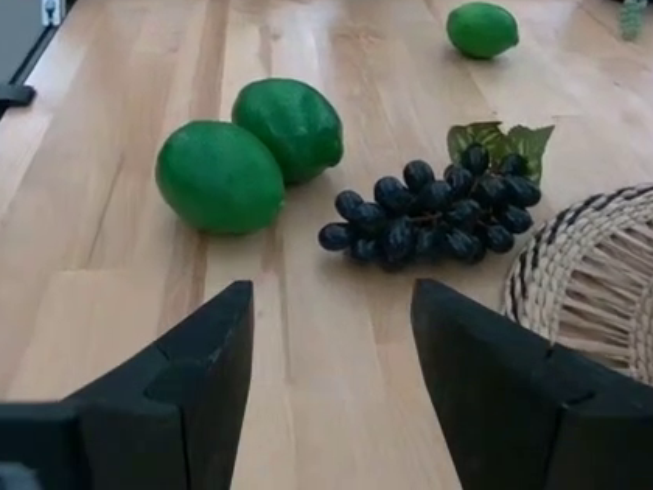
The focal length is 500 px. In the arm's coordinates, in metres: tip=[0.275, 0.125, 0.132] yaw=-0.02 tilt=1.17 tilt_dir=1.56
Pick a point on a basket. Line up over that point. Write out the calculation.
Basket: pixel (642, 282)
Where the gripper would land: below the image
Offset right in the image ~ 0.196 m
Offset up in the image ~ 0.115 m
Image right, in the arm's axes = (cos(yaw), sin(yaw)) = (cos(-0.02), sin(-0.02)) = (1.000, -0.020)
Image up, in the arm's axes = (-sin(yaw), cos(yaw)) = (0.020, 1.000)
Move = offset right * image right + offset up * image up = 0.196 * (1.000, -0.020) + 0.115 * (0.020, 1.000) = (0.198, 0.111) m
Goal = tip + move = (0.275, 0.125) + (0.198, 0.111) = (0.473, 0.236) m
Length of the move = sqrt(0.198**2 + 0.111**2) = 0.227 m
Already lined up (within 0.02 m)? 0.227 >= 0.02, so no
